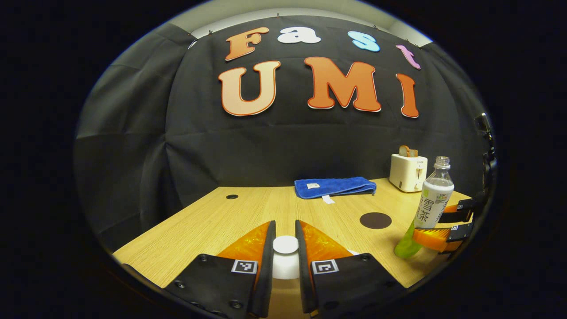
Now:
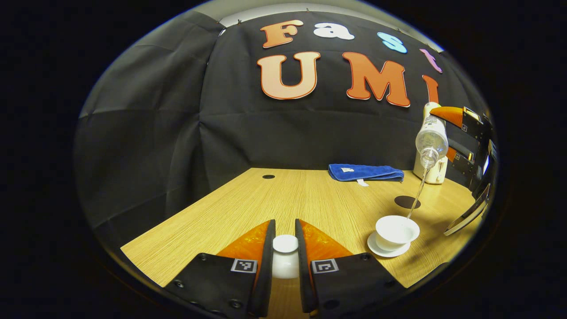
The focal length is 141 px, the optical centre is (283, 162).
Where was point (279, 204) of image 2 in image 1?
[232, 228]
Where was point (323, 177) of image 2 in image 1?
[286, 195]
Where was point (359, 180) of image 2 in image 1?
[325, 197]
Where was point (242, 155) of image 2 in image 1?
[208, 174]
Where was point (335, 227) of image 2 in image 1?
hidden
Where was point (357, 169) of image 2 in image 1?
[324, 184]
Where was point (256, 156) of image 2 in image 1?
[221, 175]
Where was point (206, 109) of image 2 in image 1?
[171, 129]
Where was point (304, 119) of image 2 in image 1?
[264, 135]
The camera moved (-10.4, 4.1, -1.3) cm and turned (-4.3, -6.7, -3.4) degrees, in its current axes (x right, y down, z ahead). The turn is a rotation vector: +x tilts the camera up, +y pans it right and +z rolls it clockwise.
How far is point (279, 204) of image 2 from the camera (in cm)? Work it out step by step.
In image 1: (232, 228)
Lens distortion: too large to triangulate
Depth by eye ≈ 39.0 cm
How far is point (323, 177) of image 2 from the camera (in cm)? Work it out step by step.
In image 1: (286, 195)
Lens distortion: too large to triangulate
Depth by eye ≈ 63.8 cm
